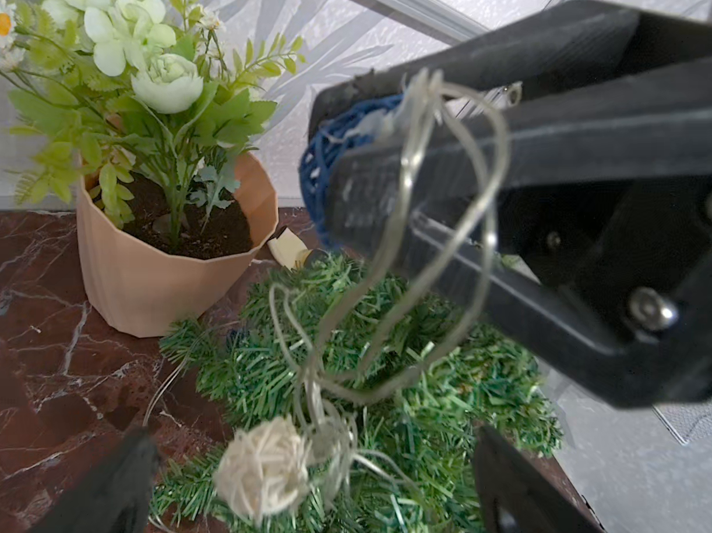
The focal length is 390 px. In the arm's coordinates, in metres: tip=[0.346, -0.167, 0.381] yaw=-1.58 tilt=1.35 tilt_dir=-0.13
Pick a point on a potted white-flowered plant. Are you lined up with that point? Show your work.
Potted white-flowered plant: at (143, 103)
Going straight down, the gripper lands: below the image
Error right in the image ≈ -0.095 m
Error up in the image ≈ 0.218 m
Image right, in the arm's axes = (cos(yaw), sin(yaw)) = (cos(-1.58), sin(-1.58)) = (-0.009, -1.000)
Image up, in the arm's axes = (-sin(yaw), cos(yaw)) = (1.000, -0.009)
Move = error right · image right + error up · image up = -0.095 · (-0.009, -1.000) + 0.218 · (1.000, -0.009) = (0.219, 0.093) m
New position = tip + move = (0.346, -0.167) + (0.219, 0.093) = (0.565, -0.074) m
Length of the move = √(0.219² + 0.093²) = 0.238 m
Lined up (within 0.02 m)? 0.238 ≥ 0.02, so no
